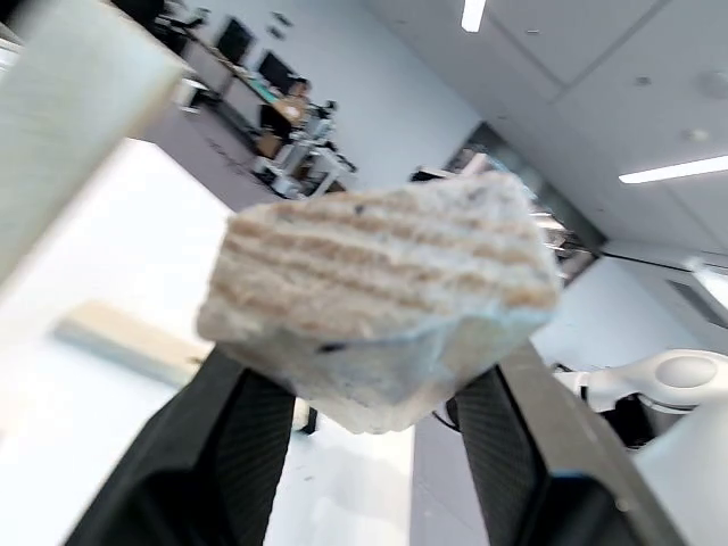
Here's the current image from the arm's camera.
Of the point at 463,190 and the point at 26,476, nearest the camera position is the point at 463,190.
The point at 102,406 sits 255 mm from the camera.
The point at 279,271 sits 60 mm from the camera.
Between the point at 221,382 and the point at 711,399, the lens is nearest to the point at 221,382.
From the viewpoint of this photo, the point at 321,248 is 60 mm away.
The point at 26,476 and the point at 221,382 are 231 mm apart.
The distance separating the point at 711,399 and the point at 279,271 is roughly 358 mm.
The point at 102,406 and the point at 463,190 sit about 307 mm from each other.
